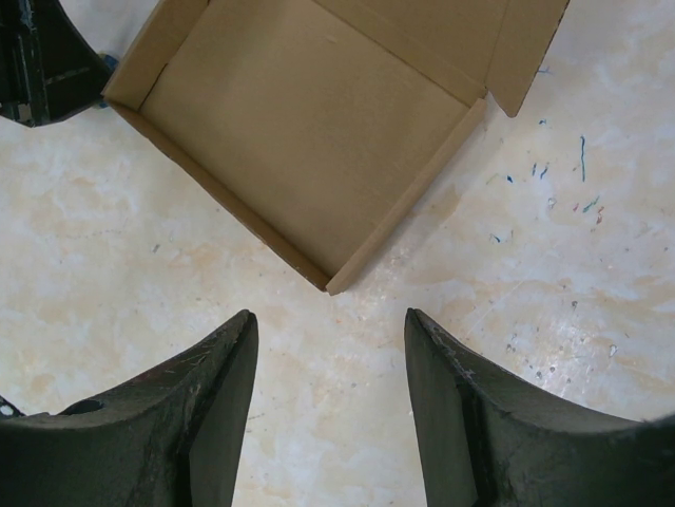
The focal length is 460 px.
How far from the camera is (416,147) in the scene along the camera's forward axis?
0.881ft

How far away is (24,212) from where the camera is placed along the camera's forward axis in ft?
1.15

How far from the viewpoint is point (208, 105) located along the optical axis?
1.010ft

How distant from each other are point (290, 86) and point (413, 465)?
0.24 metres

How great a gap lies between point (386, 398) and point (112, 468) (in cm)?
23.2

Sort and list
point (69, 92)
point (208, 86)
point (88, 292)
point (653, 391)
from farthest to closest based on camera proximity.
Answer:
point (88, 292)
point (208, 86)
point (69, 92)
point (653, 391)

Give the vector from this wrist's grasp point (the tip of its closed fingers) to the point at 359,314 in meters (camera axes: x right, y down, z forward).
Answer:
(0.015, 0.015, 0.127)

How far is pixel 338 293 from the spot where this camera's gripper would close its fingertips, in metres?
0.12

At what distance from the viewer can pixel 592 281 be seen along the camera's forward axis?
241 mm

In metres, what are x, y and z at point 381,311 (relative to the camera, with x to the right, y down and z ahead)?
(0.026, 0.034, 0.272)

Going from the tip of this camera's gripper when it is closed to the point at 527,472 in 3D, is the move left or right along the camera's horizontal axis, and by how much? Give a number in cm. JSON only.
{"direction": "right", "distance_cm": 2.5}

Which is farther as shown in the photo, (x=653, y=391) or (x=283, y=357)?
(x=283, y=357)

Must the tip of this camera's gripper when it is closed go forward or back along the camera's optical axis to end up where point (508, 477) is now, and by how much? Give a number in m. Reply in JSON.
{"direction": "back", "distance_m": 0.088}

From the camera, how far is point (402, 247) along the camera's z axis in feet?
0.89

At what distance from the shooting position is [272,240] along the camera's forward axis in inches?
11.00

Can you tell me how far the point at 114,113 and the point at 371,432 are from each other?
0.926ft

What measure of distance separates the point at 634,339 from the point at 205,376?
23.3 centimetres

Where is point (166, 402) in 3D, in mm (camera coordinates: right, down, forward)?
(-28, 25, 75)

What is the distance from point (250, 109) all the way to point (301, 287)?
0.12 metres

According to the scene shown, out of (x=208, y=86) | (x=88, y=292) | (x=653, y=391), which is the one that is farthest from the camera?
(x=88, y=292)

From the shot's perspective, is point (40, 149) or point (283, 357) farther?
point (40, 149)

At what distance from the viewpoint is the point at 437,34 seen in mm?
266

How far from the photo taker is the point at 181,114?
31.3 centimetres

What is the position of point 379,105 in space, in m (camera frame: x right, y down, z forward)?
(0.025, -0.089, 0.276)

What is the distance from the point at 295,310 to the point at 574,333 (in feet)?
0.53

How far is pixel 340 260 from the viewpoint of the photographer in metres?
0.28

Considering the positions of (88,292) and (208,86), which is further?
(88,292)
